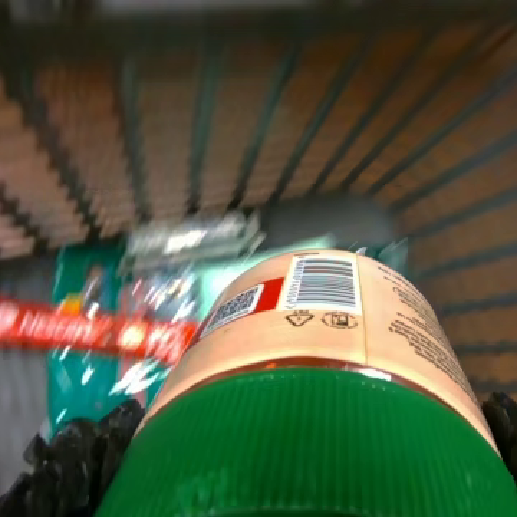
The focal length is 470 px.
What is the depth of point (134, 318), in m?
0.342
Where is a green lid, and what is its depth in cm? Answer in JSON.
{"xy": [285, 440], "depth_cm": 6.2}
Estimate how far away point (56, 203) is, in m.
0.276
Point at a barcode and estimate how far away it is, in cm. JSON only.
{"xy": [323, 275], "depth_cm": 10.3}
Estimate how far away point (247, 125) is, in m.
0.259
